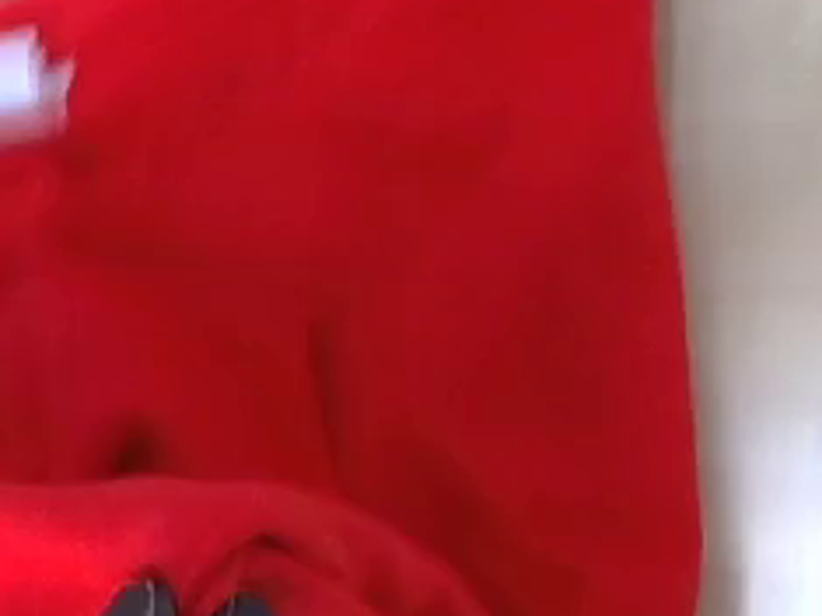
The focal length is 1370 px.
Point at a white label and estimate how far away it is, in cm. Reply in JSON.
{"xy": [12, 99], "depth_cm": 32.1}
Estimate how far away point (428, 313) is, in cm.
28.4
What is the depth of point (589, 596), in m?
0.279
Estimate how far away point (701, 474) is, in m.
0.272
